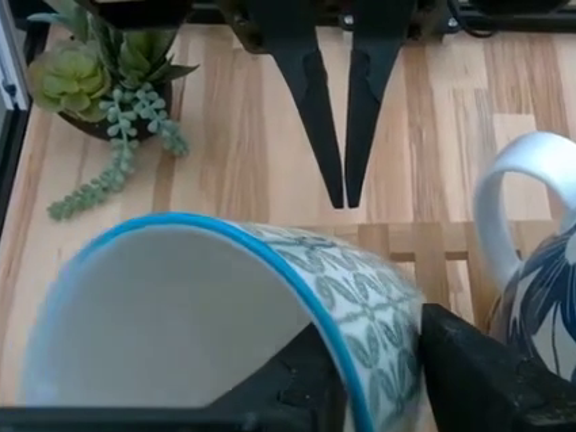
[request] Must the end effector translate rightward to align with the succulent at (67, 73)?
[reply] no
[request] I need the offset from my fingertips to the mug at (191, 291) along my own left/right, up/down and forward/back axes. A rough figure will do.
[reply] 53 mm to the left, 2 mm up and 12 mm forward
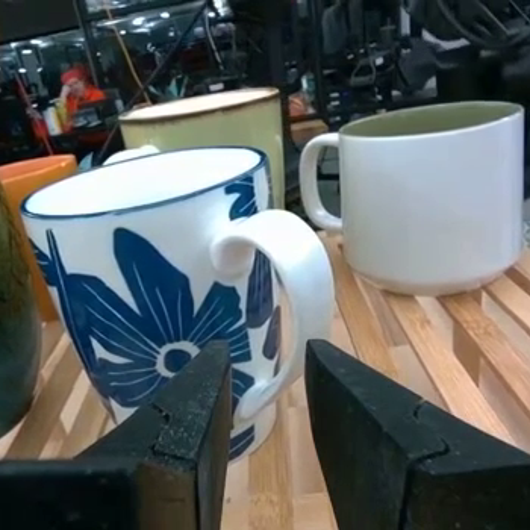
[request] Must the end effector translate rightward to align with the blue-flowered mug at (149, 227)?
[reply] no
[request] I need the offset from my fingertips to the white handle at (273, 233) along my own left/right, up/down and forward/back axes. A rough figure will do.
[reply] 3 mm to the right, 22 mm up and 30 mm forward
